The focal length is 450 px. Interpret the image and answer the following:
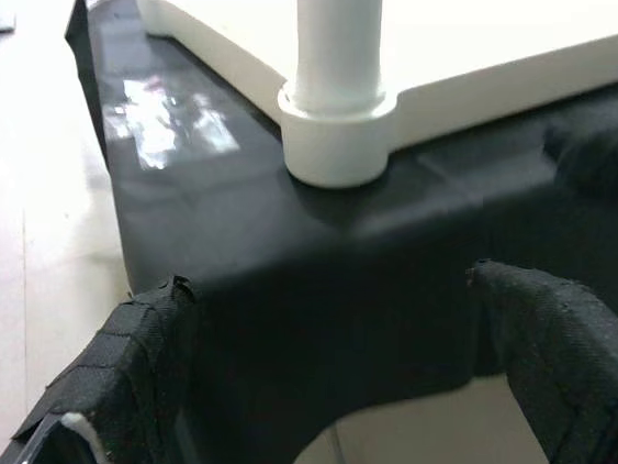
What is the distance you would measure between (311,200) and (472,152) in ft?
0.297

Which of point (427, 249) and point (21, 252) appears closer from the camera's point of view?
point (427, 249)

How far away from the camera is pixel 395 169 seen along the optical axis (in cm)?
20.8

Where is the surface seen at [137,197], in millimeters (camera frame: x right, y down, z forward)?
(-73, -15, 189)

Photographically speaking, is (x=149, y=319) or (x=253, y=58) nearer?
(x=149, y=319)

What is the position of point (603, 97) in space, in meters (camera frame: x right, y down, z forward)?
(0.179, -0.082, 0.269)

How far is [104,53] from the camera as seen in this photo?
373 mm

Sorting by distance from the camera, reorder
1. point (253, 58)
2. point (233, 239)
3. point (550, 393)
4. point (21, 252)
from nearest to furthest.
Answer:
point (550, 393) → point (233, 239) → point (253, 58) → point (21, 252)

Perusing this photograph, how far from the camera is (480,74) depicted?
0.735 feet

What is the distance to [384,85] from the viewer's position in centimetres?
19.9

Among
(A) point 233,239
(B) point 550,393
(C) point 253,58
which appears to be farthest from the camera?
(C) point 253,58

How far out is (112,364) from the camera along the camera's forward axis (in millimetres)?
67

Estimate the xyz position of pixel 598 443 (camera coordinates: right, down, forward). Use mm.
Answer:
(42, 31, 63)

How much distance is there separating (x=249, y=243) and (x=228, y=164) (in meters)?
0.062

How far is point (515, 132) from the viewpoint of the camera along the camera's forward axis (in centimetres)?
23.5

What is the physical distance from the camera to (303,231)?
0.169 meters

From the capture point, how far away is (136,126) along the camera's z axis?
250mm

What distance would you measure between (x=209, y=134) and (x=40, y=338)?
99.9cm

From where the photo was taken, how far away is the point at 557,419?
0.073 meters

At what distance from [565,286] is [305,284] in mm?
96

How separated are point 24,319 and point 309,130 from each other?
113.1 cm

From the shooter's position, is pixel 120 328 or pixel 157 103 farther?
pixel 157 103

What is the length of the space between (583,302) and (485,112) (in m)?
0.188
